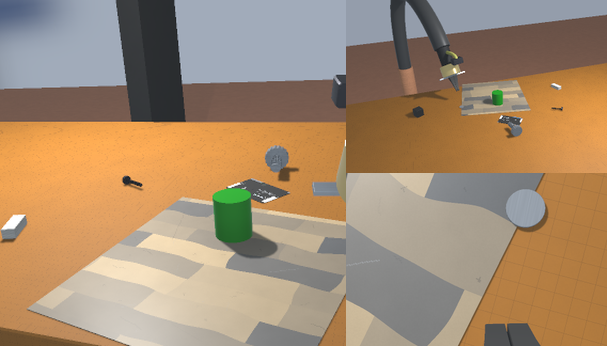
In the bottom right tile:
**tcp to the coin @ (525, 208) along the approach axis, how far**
68 millimeters

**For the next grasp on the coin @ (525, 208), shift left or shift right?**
right

